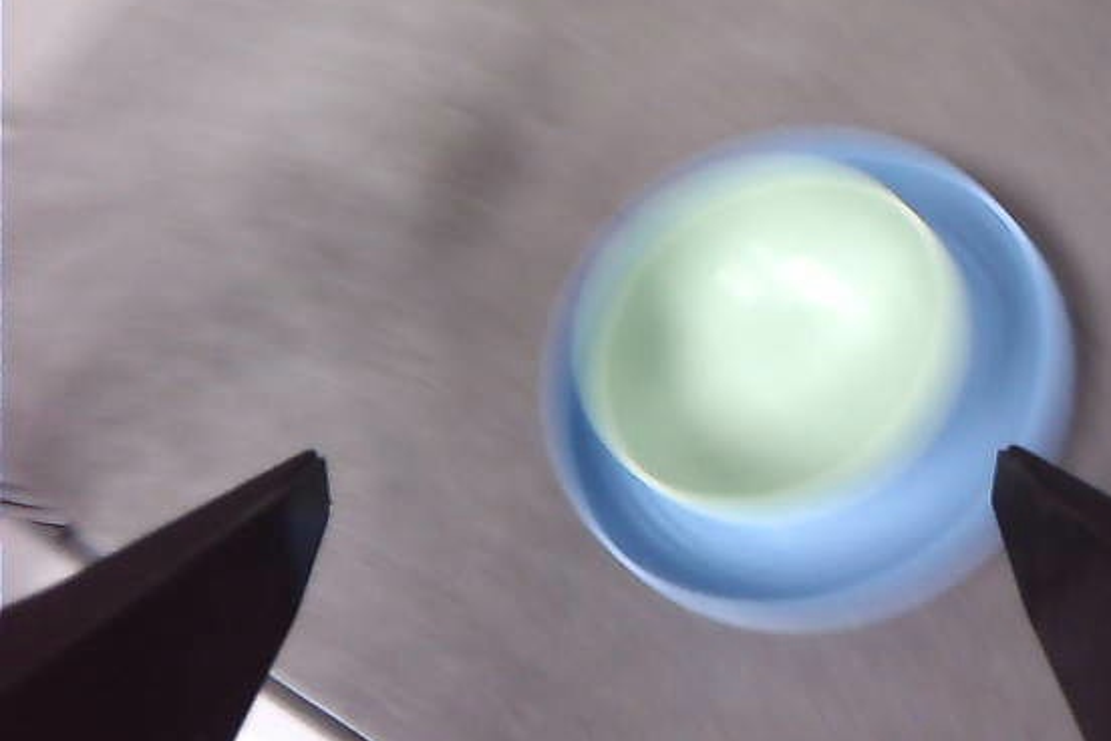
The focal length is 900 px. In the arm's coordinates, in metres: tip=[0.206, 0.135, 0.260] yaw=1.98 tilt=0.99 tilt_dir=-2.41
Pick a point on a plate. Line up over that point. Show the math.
Plate: pixel (906, 500)
Where the gripper would land: (962, 678)
Offset right in the image ≈ -0.009 m
Offset up in the image ≈ 0.060 m
Image right, in the arm's axes = (cos(yaw), sin(yaw)) = (cos(1.98), sin(1.98)) = (-0.398, 0.917)
Image up, in the arm's axes = (-sin(yaw), cos(yaw)) = (-0.917, -0.398)
Move = offset right * image right + offset up * image up = -0.009 * (-0.398, 0.917) + 0.060 * (-0.917, -0.398) = (-0.051, -0.032) m
Goal = tip + move = (0.206, 0.135) + (-0.051, -0.032) = (0.155, 0.103) m
Distance to move = sqrt((-0.051)^2 + (-0.032)^2) = 0.060 m
Lined up before the move (within 0.02 m)? 0.060 >= 0.02, so no
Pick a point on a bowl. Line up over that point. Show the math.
Bowl: pixel (775, 335)
Where the gripper would land: (962, 678)
Offset right in the image ≈ -0.052 m
Offset up in the image ≈ 0.132 m
Image right, in the arm's axes = (cos(yaw), sin(yaw)) = (cos(1.98), sin(1.98)) = (-0.398, 0.917)
Image up, in the arm's axes = (-sin(yaw), cos(yaw)) = (-0.917, -0.398)
Move = offset right * image right + offset up * image up = -0.052 * (-0.398, 0.917) + 0.132 * (-0.917, -0.398) = (-0.100, -0.100) m
Goal = tip + move = (0.206, 0.135) + (-0.100, -0.100) = (0.106, 0.035) m
Distance to move = sqrt((-0.100)^2 + (-0.100)^2) = 0.141 m
Lined up before the move (within 0.02 m)? 0.141 >= 0.02, so no
